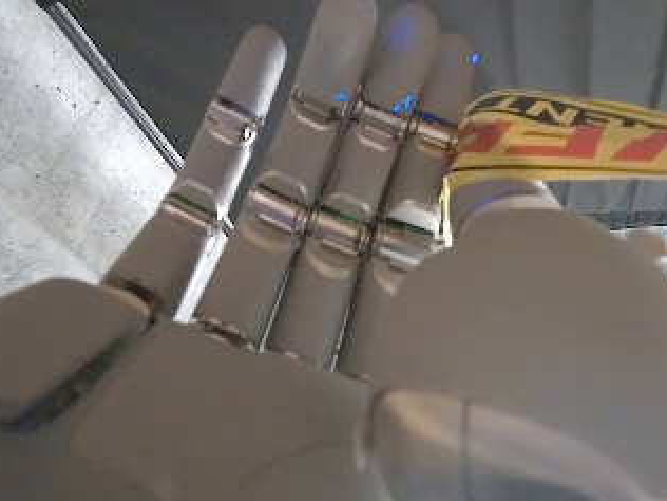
Question: Estimate depth: the point at <632, 81>. [centimeters]
Answer: 59.2

Question: How much distance separates the camera from the point at <448, 20>? [centimeters]
Answer: 57.1

Question: Need the farther of the point at <294, 15> and the point at <437, 149> from the camera.
Answer: point at <294, 15>

Question: Determine the distance from the point at <632, 81> to the point at <142, 165>. [centimeters]
Answer: 79.6

